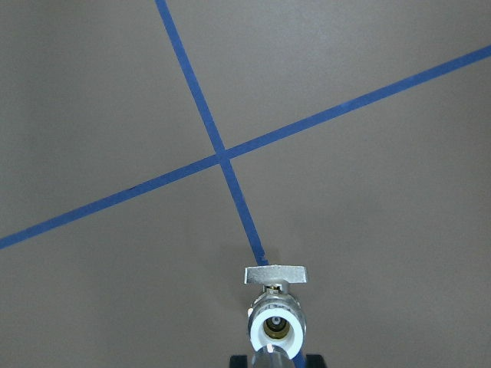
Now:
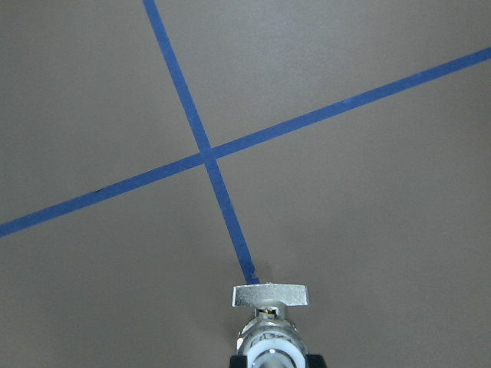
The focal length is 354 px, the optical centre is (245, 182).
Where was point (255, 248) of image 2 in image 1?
[264, 235]
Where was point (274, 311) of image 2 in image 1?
[278, 287]
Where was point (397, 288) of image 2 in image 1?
[386, 269]
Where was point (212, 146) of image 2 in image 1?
[226, 148]
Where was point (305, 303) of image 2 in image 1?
[305, 281]
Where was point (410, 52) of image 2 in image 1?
[404, 56]
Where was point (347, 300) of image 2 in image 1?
[344, 279]
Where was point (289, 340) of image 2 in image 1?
[289, 309]
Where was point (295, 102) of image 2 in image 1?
[299, 106]
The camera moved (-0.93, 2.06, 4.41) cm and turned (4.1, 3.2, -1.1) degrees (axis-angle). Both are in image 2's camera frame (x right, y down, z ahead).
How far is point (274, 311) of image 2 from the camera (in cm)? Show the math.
Match in image 1: (278, 287)
Lens distortion: small
With the camera's turn undone = (278, 287) rotated by (-4.1, -3.2, 1.1) degrees = (256, 315)
Disparity in x = 256 - 274 = -18 px
Pixels from centre = 256 - 245 = 11 px
Depth = (focal length * move right - pixels from centre * move ahead) / disparity = (354 * (-0.93) - 11 * 4.41) / (-18) = (-329.22 - 48.51) / (-18) = -377.73 / (-18) = 21.0 cm
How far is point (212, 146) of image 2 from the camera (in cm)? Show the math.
Match in image 1: (226, 148)
Lens distortion: small
With the camera's turn undone = (226, 148) rotated by (-4.1, -3.2, 1.1) degrees = (207, 173)
Disparity in y = 173 - 146 = 27 px
Pixels from centre = 173 - 182 = -9 px
Depth = (focal length * move down - pixels from centre * move ahead) / disparity = (354 * 2.06 - (-9) * 4.41) / 27 = (729.24 - (-39.69)) / 27 = 768.93 / 27 = 28.5 cm
